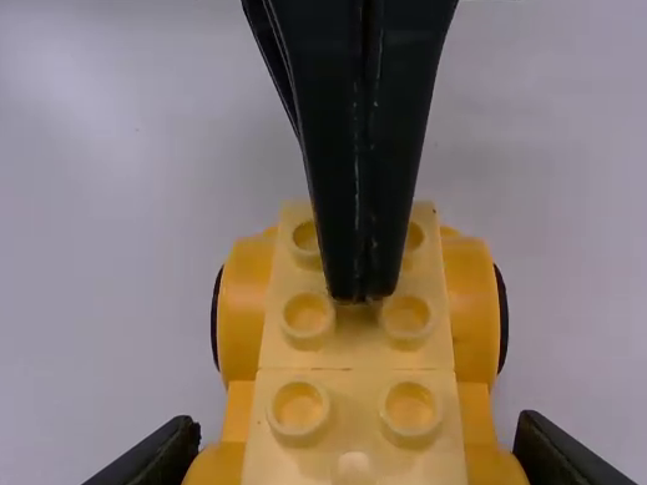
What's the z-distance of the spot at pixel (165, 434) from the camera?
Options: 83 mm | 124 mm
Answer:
83 mm
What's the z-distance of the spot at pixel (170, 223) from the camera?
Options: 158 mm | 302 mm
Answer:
158 mm
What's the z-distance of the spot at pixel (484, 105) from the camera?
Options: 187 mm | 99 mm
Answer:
187 mm
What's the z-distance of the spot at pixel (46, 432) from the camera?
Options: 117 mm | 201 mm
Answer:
117 mm
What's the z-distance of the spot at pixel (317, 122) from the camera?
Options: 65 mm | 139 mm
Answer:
65 mm
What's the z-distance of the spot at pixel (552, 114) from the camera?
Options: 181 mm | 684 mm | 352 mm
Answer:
181 mm
